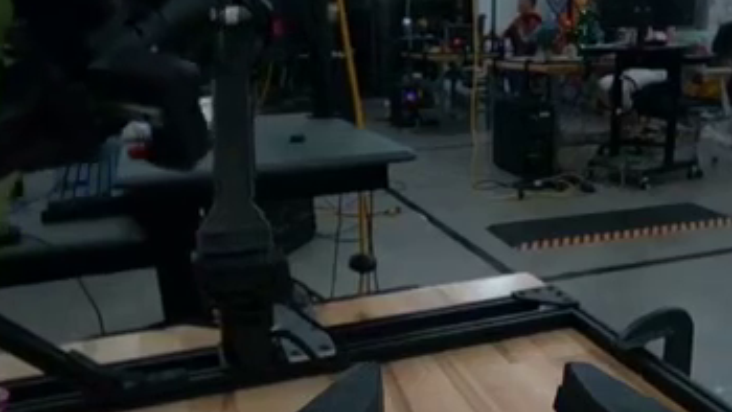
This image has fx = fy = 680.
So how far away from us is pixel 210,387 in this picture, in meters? 0.654 m
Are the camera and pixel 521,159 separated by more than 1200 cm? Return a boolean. false
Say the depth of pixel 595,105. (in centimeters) 523.2 cm
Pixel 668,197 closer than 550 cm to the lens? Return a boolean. true
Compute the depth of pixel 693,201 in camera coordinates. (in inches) 160.0 in
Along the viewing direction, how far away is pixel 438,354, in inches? 27.8 in
